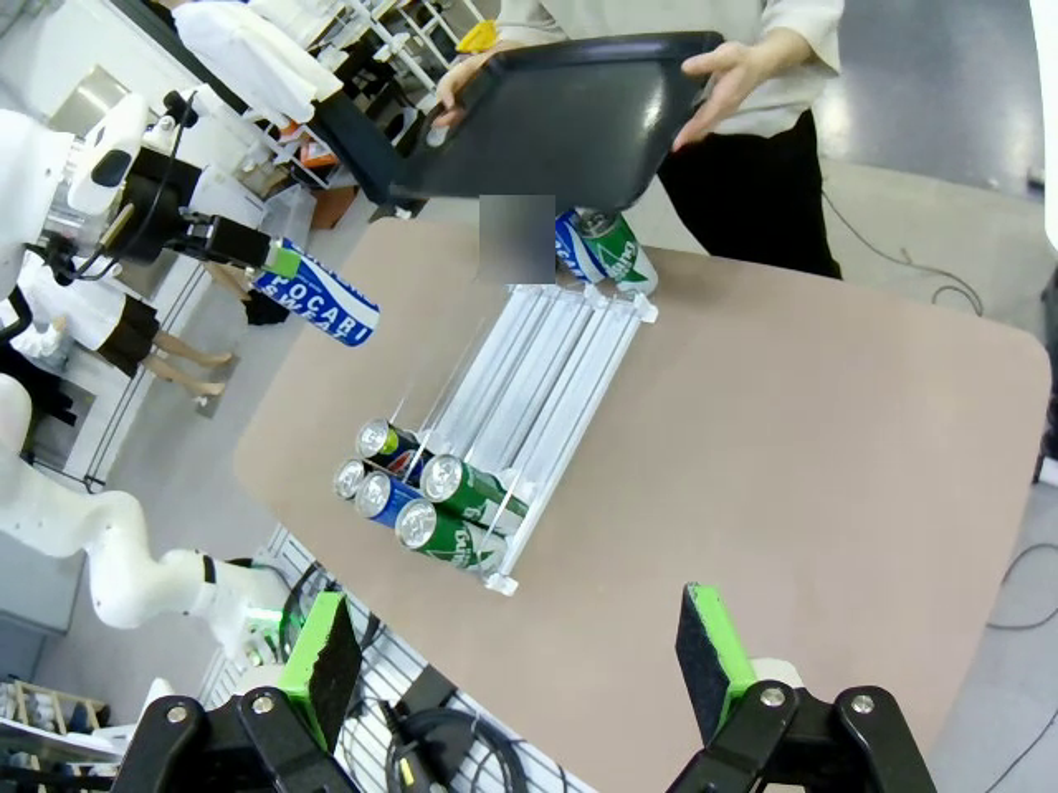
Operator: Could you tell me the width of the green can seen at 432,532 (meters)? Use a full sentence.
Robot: From the image, the width of the green can seen at 432,532 is estimated at 0.046 m.
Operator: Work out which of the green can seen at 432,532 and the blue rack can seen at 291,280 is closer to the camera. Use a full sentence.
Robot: Of the green can seen at 432,532 and the blue rack can seen at 291,280, nearest the camera position is the blue rack can.
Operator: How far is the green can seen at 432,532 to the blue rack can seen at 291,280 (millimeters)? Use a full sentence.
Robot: The Euclidean distance from the green can seen at 432,532 to the blue rack can seen at 291,280 measures 269 mm.
